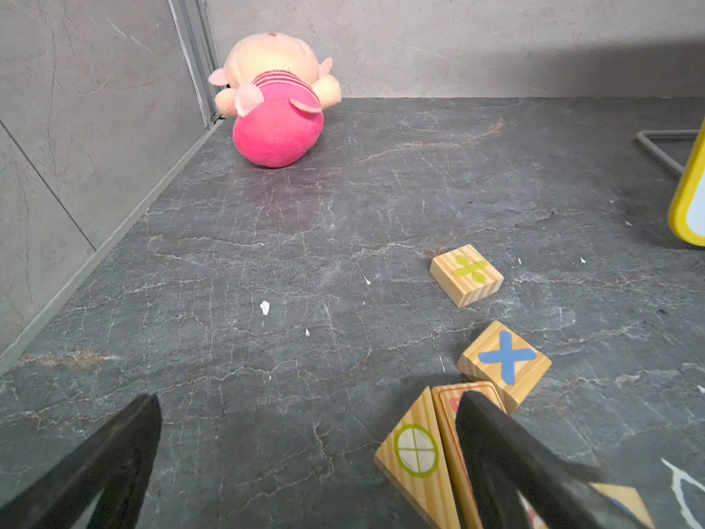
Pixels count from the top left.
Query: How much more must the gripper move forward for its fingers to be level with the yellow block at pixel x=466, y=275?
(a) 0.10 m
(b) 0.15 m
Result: a
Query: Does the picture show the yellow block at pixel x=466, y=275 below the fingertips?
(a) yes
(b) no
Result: b
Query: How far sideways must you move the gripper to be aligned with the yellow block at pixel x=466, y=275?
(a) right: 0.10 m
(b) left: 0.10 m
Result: a
